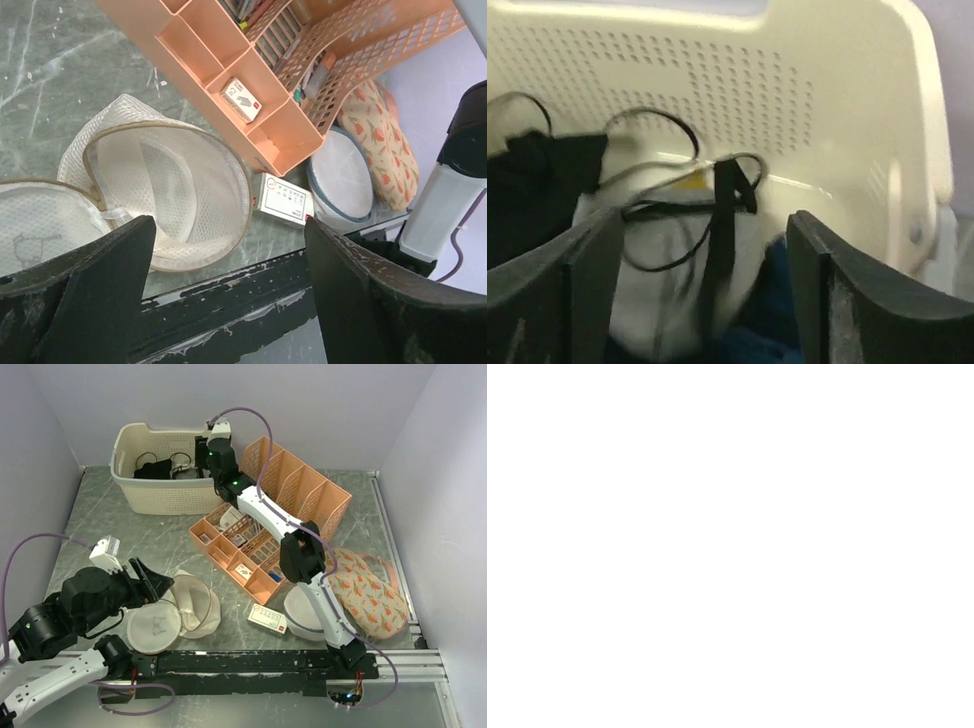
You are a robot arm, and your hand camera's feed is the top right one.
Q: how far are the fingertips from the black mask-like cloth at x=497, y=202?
Approx. 284 millimetres
